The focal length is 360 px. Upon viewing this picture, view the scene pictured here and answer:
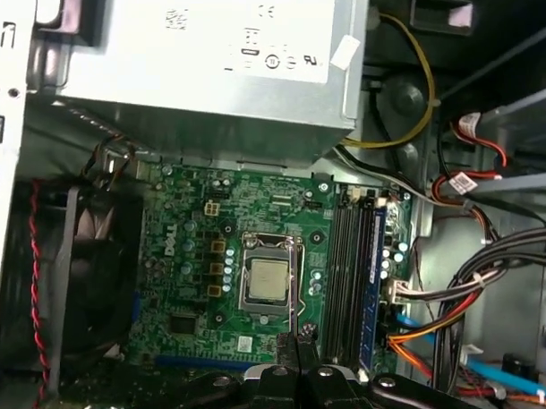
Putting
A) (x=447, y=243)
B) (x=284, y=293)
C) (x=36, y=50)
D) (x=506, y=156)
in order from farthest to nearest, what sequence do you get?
1. (x=447, y=243)
2. (x=284, y=293)
3. (x=506, y=156)
4. (x=36, y=50)

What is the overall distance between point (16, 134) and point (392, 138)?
0.273 meters

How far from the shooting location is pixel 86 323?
0.182 metres

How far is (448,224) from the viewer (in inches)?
12.60

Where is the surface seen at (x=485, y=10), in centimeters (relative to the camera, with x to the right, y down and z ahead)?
(12.5, -11.5, 20.7)

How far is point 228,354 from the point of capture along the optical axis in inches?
11.55

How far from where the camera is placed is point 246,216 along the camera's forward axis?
0.297 meters

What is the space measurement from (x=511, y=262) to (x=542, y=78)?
12.2 cm

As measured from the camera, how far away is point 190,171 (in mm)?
297

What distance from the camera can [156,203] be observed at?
294 millimetres

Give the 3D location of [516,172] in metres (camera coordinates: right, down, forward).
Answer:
(0.158, -0.021, 0.227)

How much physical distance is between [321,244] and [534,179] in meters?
0.158

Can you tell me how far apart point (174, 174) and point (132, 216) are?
73 mm

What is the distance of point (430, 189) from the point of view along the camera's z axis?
284 millimetres

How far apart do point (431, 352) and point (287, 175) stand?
19.0 centimetres

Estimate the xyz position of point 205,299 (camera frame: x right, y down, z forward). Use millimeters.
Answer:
(-56, 79, 294)

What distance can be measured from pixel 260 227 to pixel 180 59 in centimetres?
16.7

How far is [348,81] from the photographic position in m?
0.160

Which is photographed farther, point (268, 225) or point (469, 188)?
point (268, 225)

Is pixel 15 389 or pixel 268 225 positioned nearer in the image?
pixel 15 389

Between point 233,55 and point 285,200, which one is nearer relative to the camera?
point 233,55

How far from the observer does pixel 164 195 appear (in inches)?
11.61

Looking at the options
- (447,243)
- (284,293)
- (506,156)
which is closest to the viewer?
(506,156)
